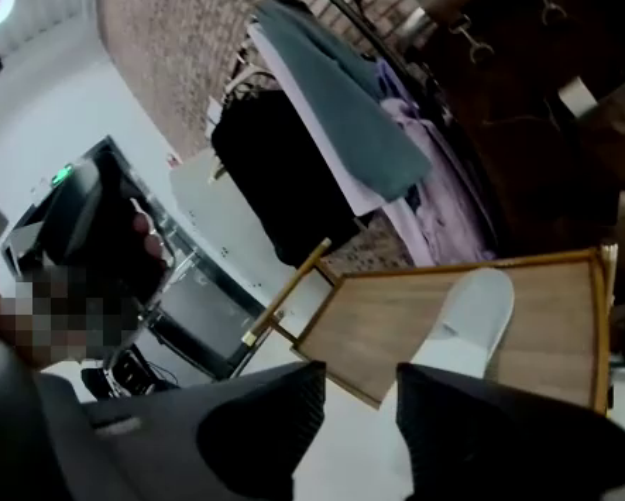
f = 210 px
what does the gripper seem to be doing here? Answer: handling a white slipper at a wooden shelf
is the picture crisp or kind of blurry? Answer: kind of blurry
what depth is point (198,359) at
Give it in meters. Answer: I'd say 2.52 meters.
Find the distance between point (178,253) and the camera. Give it in meters. Answer: The depth is 2.52 meters.
Is the point near (470,316) less than 0.1 meters from the camera? True or false? Answer: false
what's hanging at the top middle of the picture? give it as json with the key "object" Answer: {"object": "clothes on hangers"}
